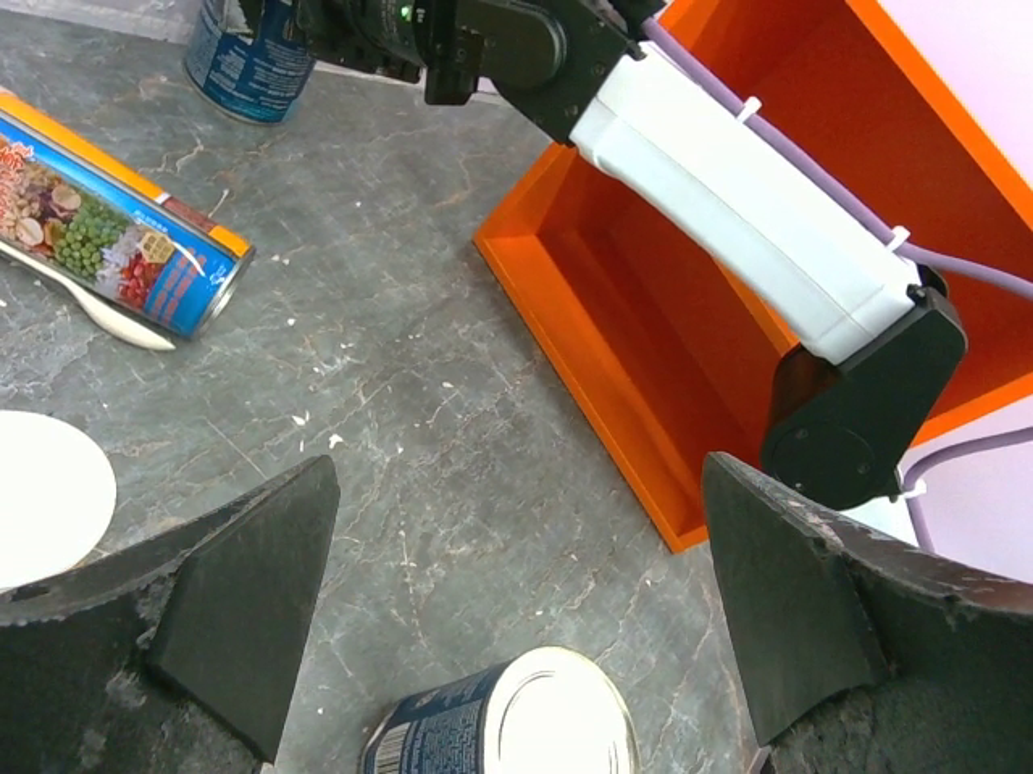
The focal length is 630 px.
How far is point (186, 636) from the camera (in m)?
0.085
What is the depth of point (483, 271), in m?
0.589
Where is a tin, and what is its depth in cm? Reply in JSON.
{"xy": [543, 713], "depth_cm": 26.4}
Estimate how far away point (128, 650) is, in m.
0.073
